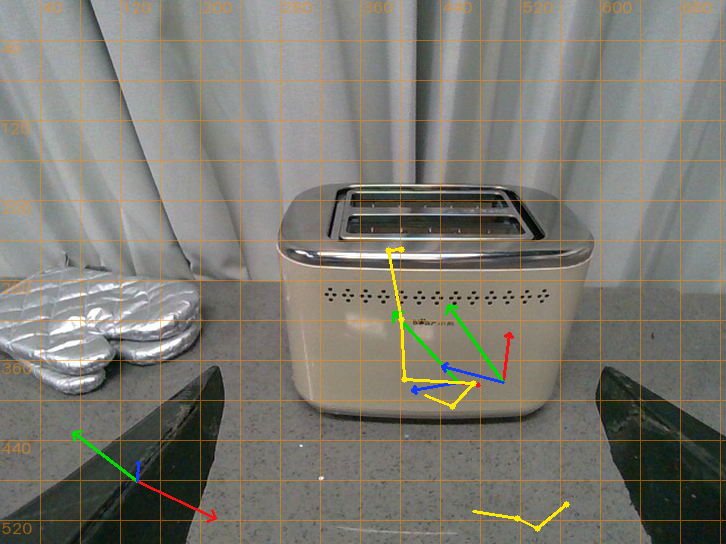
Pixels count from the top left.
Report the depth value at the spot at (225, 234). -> 23.5 inches.
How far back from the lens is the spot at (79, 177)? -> 21.9 inches.
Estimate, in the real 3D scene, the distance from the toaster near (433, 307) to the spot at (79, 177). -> 19.0 inches.
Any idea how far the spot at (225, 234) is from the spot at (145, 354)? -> 7.5 inches.
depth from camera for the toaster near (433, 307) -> 13.3 inches.
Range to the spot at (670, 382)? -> 18.1 inches.
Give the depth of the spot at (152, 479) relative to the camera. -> 2.8 inches.
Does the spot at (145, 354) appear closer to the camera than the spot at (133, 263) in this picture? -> Yes.
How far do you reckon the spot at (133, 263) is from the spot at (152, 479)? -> 24.6 inches.
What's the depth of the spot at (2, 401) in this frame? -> 17.6 inches.
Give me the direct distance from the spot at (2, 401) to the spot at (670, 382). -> 26.6 inches.
